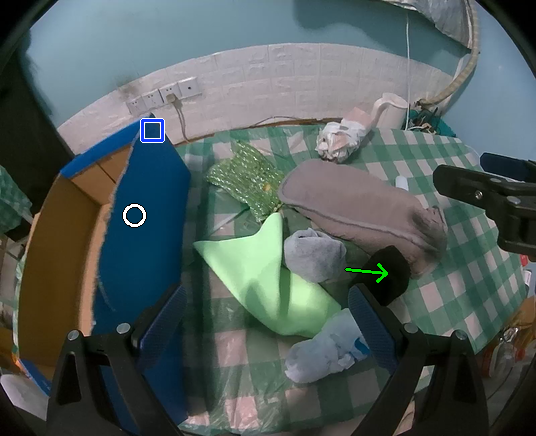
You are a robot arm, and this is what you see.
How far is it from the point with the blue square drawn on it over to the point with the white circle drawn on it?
Best guess: 3.8 inches.

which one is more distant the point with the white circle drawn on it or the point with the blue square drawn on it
Probably the point with the blue square drawn on it.

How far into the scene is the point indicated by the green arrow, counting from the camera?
About 6.7 inches from the camera.

